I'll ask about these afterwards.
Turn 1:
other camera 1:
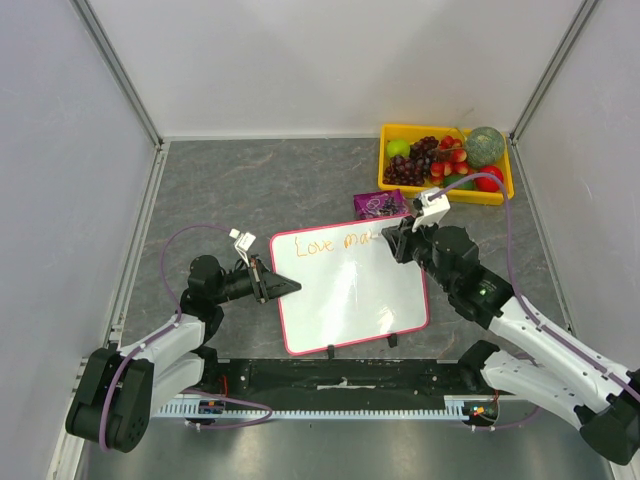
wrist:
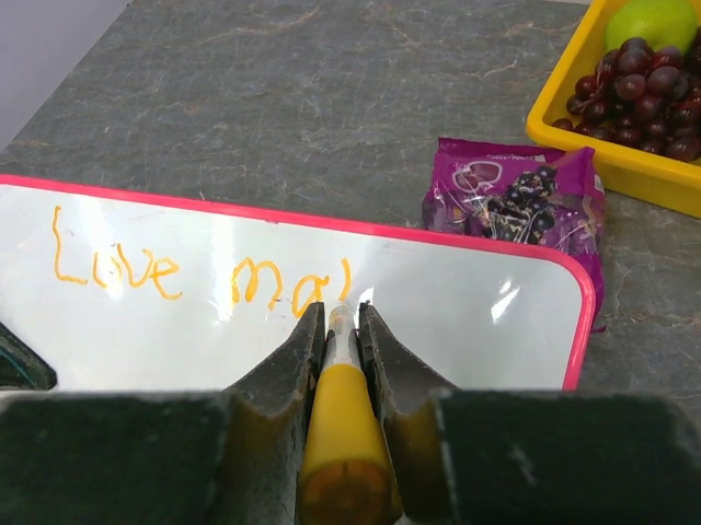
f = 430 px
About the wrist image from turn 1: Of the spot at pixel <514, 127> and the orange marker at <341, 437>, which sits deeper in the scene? The spot at pixel <514, 127>
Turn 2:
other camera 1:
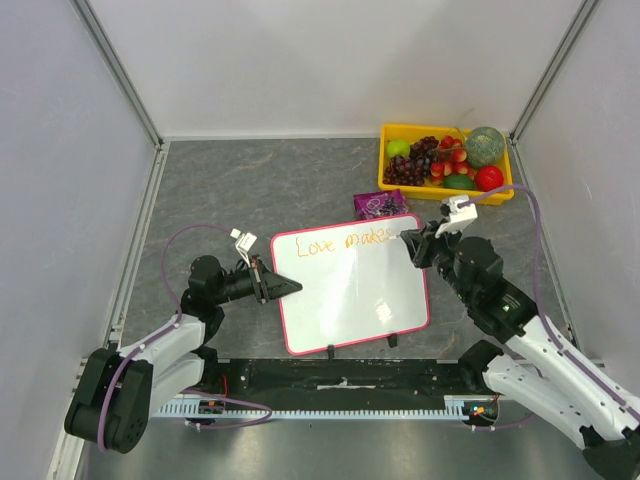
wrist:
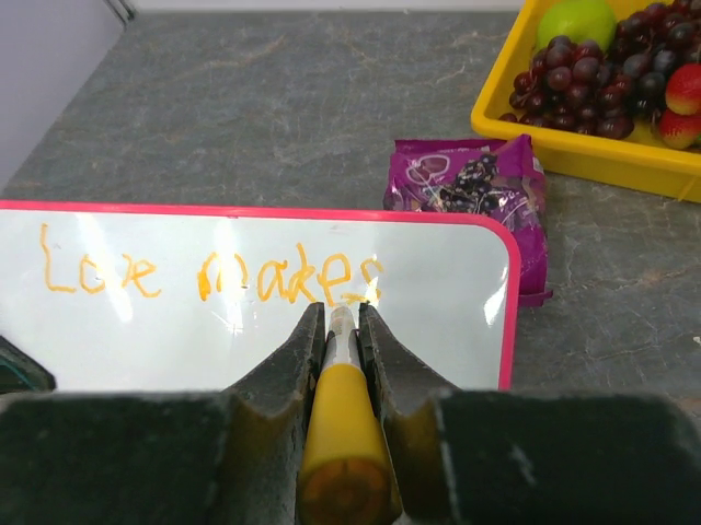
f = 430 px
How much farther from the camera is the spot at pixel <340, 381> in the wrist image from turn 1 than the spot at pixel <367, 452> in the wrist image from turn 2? 24 millimetres
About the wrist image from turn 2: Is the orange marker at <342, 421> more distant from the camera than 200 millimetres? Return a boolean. False
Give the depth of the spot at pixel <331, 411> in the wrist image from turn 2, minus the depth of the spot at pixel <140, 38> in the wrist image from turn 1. -564 millimetres
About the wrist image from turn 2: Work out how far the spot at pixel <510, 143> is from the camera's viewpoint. Approximately 366 millimetres
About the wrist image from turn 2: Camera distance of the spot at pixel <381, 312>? Approximately 237 millimetres
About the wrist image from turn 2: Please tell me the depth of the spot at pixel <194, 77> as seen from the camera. Approximately 638 millimetres
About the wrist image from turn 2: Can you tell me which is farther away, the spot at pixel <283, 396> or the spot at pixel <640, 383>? The spot at pixel <640, 383>
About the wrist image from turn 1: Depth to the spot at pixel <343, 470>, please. Approximately 64 millimetres
